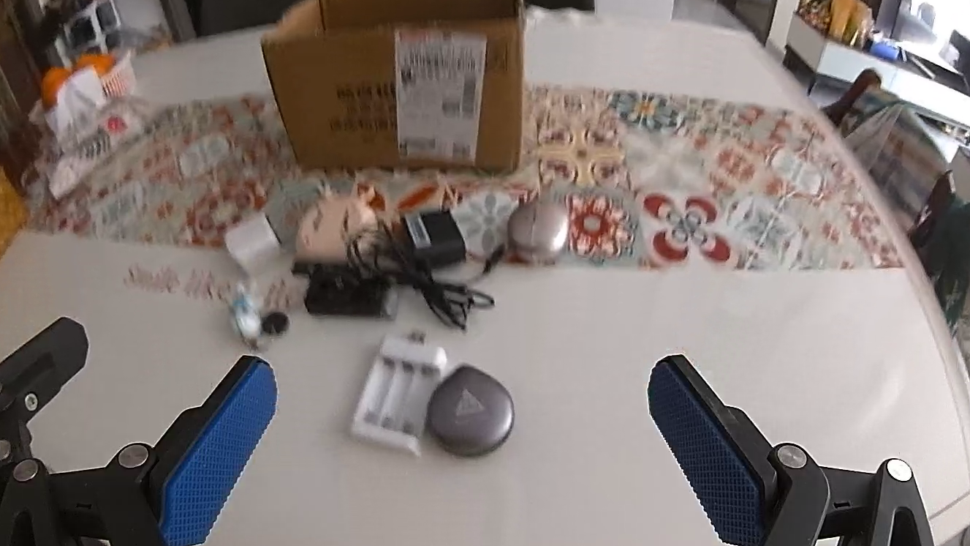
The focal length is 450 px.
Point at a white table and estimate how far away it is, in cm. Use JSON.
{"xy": [675, 312], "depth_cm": 32.1}
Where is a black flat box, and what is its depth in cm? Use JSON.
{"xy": [346, 298], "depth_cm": 32.5}
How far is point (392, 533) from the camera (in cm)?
22.7
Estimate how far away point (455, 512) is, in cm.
23.5
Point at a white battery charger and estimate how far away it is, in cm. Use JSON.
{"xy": [399, 394], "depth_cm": 28.8}
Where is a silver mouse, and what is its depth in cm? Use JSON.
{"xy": [538, 230], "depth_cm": 35.2}
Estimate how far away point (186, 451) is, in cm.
6.6
